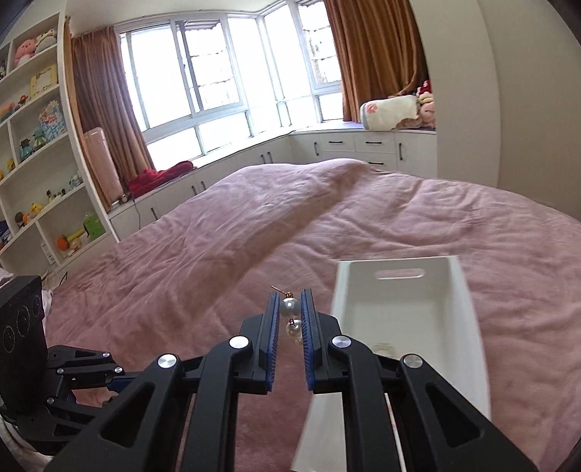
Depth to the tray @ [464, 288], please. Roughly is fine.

23 cm.

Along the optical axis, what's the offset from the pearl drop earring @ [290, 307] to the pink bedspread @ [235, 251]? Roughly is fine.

41 cm.

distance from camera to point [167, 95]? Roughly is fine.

174 cm.

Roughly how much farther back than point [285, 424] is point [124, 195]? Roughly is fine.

115 cm.

